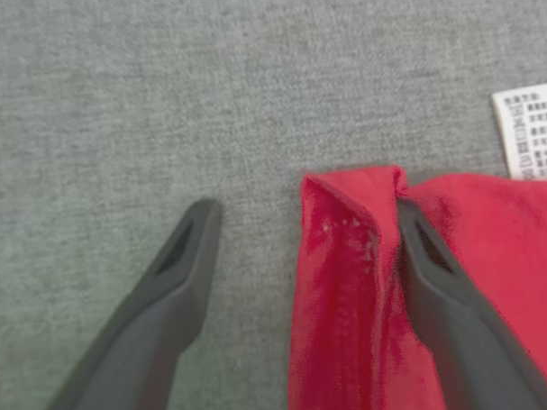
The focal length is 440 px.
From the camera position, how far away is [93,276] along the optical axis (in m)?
0.102

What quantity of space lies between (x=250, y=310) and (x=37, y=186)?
0.181ft

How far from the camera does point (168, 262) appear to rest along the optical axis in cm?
8.9

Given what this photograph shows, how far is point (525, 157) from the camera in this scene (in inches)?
3.91

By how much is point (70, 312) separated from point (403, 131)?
0.280 ft

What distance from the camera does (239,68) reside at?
0.103 m

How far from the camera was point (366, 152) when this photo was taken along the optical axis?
10.1cm

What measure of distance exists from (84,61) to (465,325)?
98mm

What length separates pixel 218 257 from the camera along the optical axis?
0.333 feet

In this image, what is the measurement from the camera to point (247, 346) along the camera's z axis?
0.101m

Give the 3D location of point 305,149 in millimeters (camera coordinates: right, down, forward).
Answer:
(7, -13, 102)

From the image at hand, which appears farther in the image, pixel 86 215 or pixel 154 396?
pixel 86 215

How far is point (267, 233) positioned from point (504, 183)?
5.6 centimetres

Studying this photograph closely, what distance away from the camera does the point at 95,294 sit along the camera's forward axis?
0.102m

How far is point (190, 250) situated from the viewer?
0.291 ft

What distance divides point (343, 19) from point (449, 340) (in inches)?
2.98

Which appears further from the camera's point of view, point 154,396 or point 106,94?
point 106,94

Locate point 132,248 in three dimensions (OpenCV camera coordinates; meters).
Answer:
(-0.031, 0.010, 0.102)

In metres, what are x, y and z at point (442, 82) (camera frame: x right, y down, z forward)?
(0.041, -0.030, 0.101)

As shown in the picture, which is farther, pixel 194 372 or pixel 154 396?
pixel 194 372
